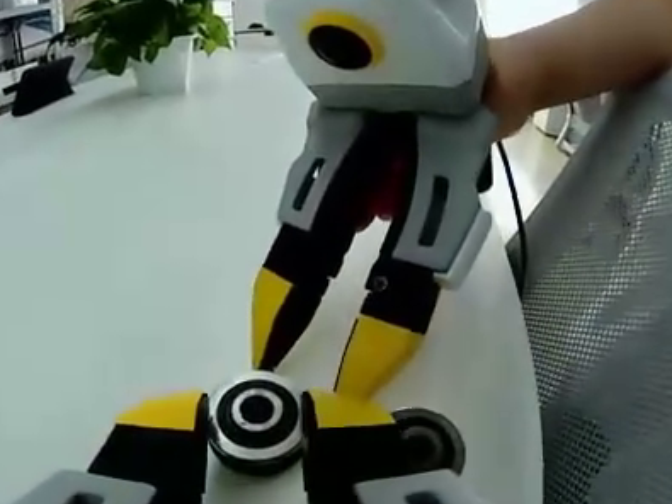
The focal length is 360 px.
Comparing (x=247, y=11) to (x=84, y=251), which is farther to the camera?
(x=247, y=11)

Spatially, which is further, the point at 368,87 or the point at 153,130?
the point at 153,130

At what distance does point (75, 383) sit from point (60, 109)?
78.9 centimetres

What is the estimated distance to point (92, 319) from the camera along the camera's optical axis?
0.565ft

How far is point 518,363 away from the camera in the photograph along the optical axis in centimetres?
17.8

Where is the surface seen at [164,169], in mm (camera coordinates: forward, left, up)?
(342, 179, 87)

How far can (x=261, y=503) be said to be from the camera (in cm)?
11.3

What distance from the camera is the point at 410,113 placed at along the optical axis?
13.9 cm

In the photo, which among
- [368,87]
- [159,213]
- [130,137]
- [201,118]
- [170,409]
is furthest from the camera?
[201,118]

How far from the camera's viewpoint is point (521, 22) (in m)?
4.088

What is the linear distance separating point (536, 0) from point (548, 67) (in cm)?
592.1

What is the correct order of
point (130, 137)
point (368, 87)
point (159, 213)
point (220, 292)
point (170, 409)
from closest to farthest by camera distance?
point (170, 409)
point (368, 87)
point (220, 292)
point (159, 213)
point (130, 137)

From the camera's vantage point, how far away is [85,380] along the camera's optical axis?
0.140m

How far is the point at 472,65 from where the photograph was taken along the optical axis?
0.106 m

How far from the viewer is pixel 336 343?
0.184 metres

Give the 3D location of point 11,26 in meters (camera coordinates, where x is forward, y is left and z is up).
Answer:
(1.403, 2.286, 1.657)

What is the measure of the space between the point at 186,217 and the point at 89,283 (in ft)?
0.321

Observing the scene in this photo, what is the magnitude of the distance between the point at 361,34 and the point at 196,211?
0.217 meters

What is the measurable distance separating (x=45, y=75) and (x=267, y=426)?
103.8cm

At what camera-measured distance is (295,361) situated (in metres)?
0.172

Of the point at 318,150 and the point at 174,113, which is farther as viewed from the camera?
the point at 174,113

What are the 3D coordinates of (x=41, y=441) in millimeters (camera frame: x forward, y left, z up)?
(107, 128, -93)
